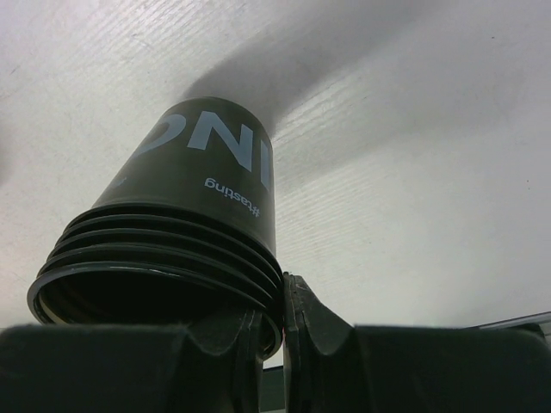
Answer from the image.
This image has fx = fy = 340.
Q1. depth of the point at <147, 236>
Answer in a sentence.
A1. The point at <147, 236> is at a depth of 9.5 centimeters.

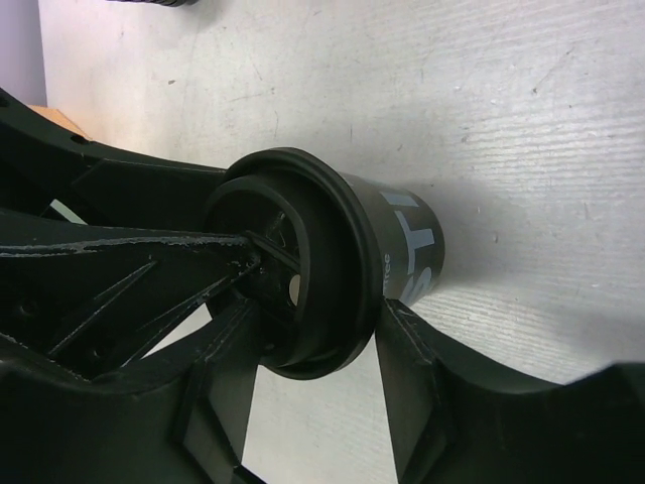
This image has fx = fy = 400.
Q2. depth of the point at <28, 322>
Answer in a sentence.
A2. The point at <28, 322> is at a depth of 13.3 centimeters.

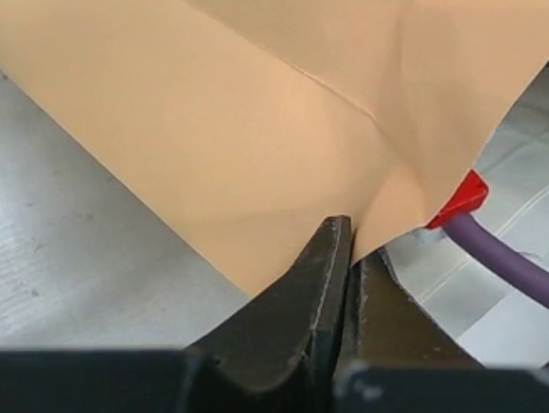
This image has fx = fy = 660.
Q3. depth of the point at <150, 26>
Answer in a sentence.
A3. The point at <150, 26> is at a depth of 17.1 centimeters.

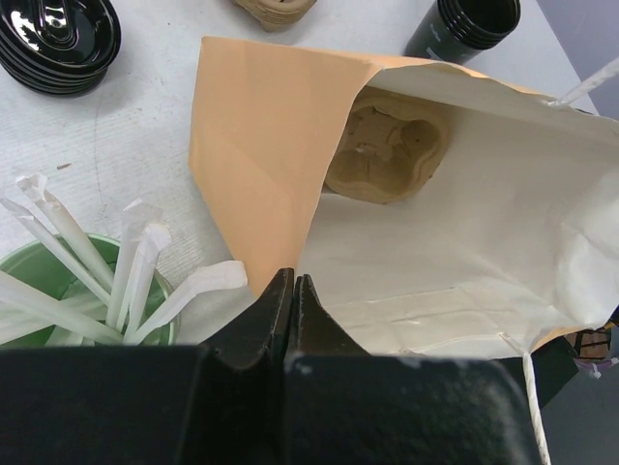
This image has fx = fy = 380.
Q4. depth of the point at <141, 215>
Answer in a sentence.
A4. The point at <141, 215> is at a depth of 16.2 centimeters.

